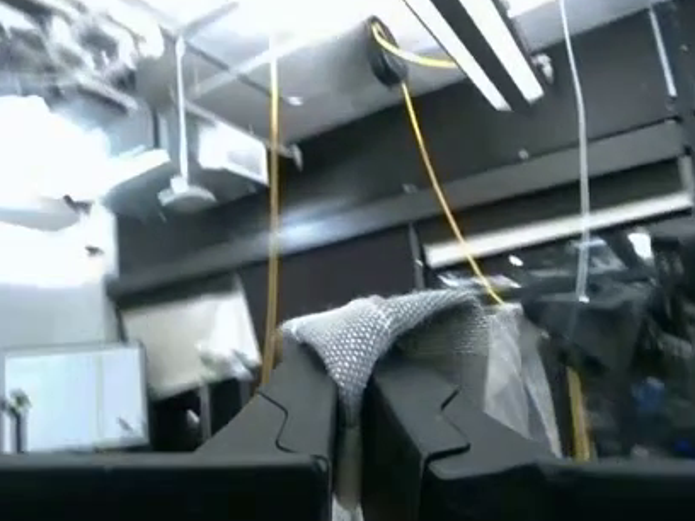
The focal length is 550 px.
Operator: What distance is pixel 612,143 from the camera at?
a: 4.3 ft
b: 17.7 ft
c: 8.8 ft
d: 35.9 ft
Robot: c
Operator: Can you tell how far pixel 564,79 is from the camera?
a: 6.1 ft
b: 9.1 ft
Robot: b
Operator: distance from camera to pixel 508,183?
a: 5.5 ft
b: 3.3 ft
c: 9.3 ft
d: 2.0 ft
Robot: c
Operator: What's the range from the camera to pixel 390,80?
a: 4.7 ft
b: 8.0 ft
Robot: b
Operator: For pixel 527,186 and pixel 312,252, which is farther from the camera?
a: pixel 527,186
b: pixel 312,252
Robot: b
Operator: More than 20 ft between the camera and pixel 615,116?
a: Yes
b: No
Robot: b
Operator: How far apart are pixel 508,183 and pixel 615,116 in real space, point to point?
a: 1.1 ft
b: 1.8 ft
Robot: b
